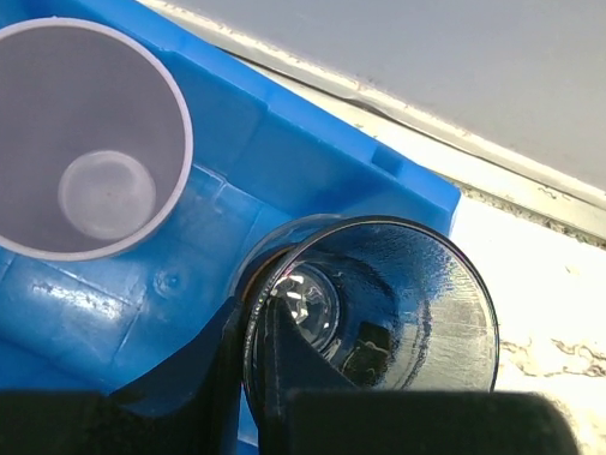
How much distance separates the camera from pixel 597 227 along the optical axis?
0.339 m

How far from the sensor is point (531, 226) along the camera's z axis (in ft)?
1.060

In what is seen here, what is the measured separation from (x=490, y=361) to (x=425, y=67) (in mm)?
176

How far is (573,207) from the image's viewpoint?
33.6 cm

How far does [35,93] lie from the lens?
0.161m

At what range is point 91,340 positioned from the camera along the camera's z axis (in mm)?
236

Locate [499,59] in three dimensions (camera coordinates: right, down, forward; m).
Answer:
(0.097, -0.083, 0.241)

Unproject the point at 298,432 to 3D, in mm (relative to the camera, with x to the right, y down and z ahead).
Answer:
(0, 14, 31)

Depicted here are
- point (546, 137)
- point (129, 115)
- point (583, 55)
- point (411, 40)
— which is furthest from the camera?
point (546, 137)

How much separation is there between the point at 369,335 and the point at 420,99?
167mm

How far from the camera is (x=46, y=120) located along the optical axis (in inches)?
7.19

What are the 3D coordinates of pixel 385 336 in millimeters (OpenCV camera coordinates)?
(33, 43, 186)

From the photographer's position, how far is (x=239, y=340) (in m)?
0.109

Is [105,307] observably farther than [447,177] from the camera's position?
No

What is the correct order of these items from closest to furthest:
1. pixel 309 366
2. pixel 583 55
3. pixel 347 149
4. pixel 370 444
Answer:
pixel 370 444 < pixel 309 366 < pixel 347 149 < pixel 583 55

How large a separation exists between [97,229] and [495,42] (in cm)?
21.7

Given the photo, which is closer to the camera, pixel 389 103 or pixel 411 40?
pixel 411 40

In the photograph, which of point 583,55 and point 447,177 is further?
point 447,177

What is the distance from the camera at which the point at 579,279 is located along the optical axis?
1.079 ft

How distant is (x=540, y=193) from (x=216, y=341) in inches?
11.64

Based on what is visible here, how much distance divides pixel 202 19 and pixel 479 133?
188 millimetres

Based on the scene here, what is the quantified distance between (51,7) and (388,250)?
14.3cm

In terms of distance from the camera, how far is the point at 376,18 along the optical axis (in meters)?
0.237
